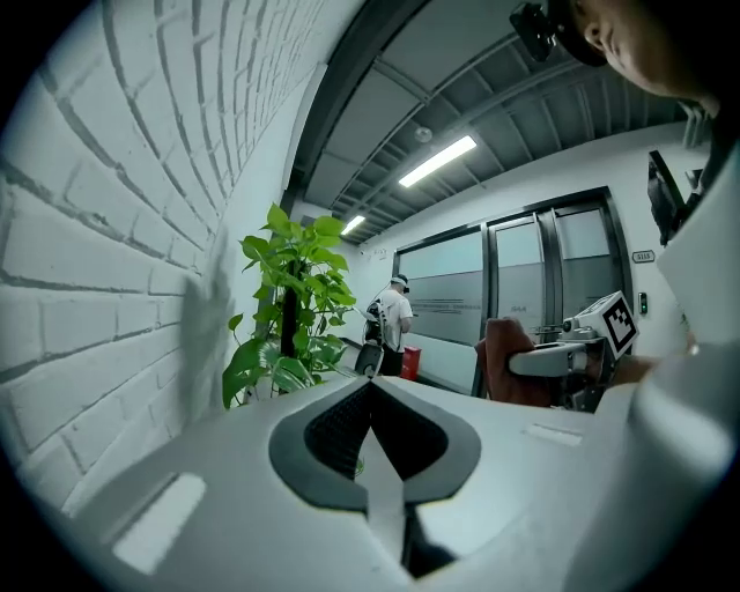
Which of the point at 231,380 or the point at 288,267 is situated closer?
the point at 231,380

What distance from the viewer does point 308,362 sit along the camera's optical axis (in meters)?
0.695

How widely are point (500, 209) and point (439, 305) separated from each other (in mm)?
1770

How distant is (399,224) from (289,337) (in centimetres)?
392.5

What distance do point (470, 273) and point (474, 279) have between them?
125 mm

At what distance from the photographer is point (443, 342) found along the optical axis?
8.723ft

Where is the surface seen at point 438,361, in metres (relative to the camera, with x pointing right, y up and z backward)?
(1.125, -1.144, -2.662)

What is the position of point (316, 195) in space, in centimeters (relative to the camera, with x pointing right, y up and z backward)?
(-98.9, 175.6, -286.4)

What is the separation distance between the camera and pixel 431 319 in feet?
9.641

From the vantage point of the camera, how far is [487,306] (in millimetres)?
2058

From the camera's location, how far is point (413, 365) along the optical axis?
2879 millimetres

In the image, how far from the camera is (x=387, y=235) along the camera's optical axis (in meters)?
4.351

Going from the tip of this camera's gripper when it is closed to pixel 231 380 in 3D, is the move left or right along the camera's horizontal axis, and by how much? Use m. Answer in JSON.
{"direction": "left", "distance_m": 0.347}

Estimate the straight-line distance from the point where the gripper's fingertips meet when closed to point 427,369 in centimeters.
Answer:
316.7

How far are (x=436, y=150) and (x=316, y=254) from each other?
2026mm

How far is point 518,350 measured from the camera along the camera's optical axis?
0.173 metres

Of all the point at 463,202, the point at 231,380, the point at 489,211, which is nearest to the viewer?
the point at 231,380

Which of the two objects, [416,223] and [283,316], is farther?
[416,223]

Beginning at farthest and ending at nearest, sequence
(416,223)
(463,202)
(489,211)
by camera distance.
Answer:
(416,223), (463,202), (489,211)

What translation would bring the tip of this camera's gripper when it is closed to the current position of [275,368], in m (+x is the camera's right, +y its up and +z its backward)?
(-0.264, -0.152, -0.305)

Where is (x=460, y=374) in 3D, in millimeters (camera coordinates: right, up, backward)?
(1341, -1221, -2290)

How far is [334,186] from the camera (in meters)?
2.570

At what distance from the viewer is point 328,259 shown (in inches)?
36.16

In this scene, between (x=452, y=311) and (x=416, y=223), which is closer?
(x=452, y=311)

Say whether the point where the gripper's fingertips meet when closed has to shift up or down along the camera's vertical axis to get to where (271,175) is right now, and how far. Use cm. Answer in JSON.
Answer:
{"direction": "up", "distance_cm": 91.7}

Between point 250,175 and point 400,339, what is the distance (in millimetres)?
1848

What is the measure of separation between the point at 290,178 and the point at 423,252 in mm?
2842
